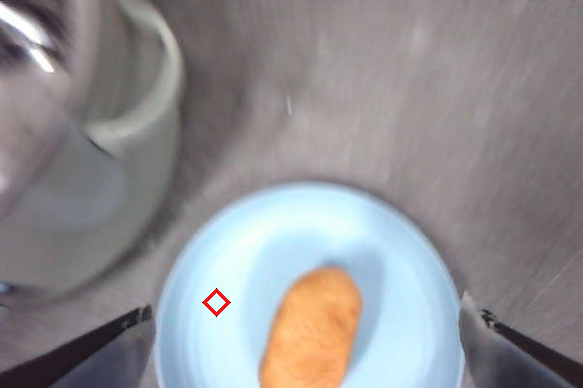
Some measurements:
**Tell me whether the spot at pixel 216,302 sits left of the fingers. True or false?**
true

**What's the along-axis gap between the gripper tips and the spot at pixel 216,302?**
153 mm

